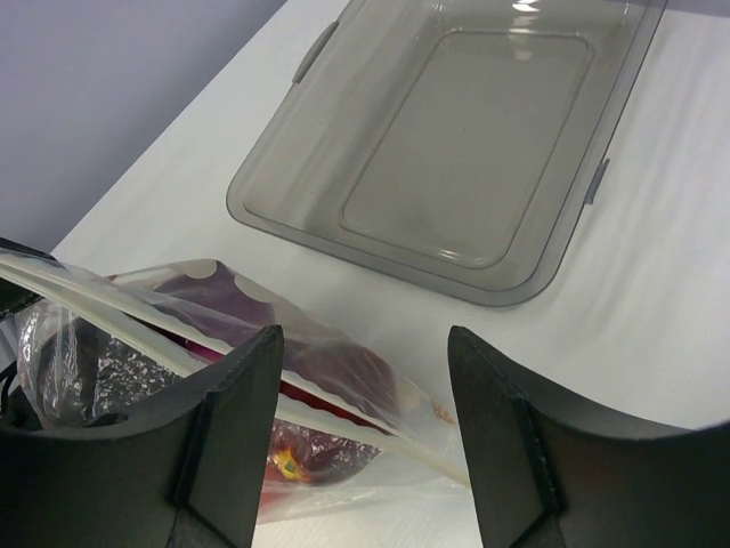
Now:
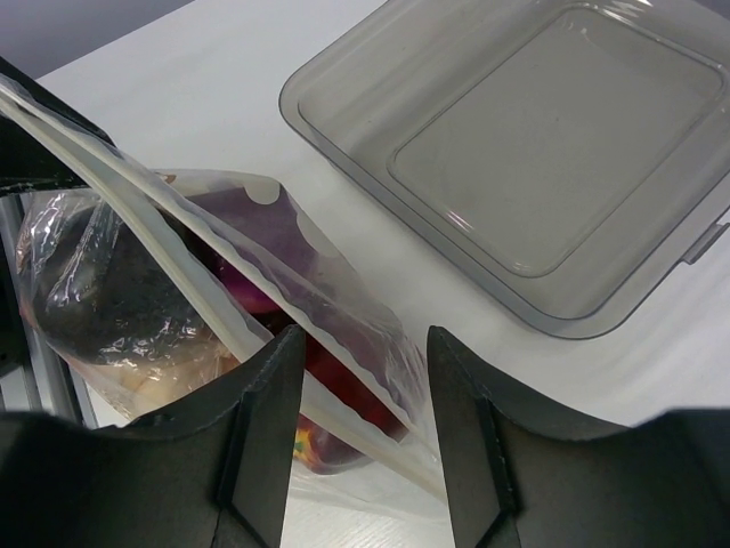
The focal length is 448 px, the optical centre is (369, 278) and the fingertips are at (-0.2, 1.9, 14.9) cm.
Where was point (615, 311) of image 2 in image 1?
[550, 263]
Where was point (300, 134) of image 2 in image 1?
[257, 228]
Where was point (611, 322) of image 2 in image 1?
[549, 273]
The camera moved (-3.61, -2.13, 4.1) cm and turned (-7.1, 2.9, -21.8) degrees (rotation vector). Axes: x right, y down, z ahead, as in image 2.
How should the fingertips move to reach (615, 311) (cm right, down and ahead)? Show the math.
In image 1: (550, 263)
Lens distortion: small
Corrected for the turn = (550, 263) rotated by (7.1, -2.9, 21.8) degrees = (528, 272)
Shift in x = 528 − 615 = -87 px
Pixels from centre = 528 − 369 = 159 px
Depth = (focal length × move right − pixels from centre × move ahead) / shift = (448 × (-3.61) − 159 × 4.1) / (-87) = (-1617.28 − 651.9) / (-87) = -2269.18 / (-87) = 26.1 cm
Right of the camera ≈ 14.5 cm
Down from the camera ≈ 1.9 cm
From the fingertips = (right, down, depth) − fingertips = (14.5, 1.9, 26.1) − (-0.2, 1.9, 14.9) = (14.7, 0.0, 11.2) cm
Between the fingers? no
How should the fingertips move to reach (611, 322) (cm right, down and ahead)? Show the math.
In image 1: (549, 273)
Lens distortion: small
Corrected for the turn = (549, 273) rotated by (7.1, -2.9, 21.8) degrees = (523, 281)
Shift in x = 523 − 611 = -88 px
Pixels from centre = 523 − 369 = 154 px
Depth = (focal length × move right − pixels from centre × move ahead) / shift = (448 × (-3.61) − 154 × 4.1) / (-88) = (-1617.28 − 631.4) / (-88) = -2248.68 / (-88) = 25.6 cm
Right of the camera ≈ 14.0 cm
Down from the camera ≈ 2.5 cm
From the fingertips = (right, down, depth) − fingertips = (14.0, 2.5, 25.6) − (-0.2, 1.9, 14.9) = (14.2, 0.6, 10.7) cm
Between the fingers? no
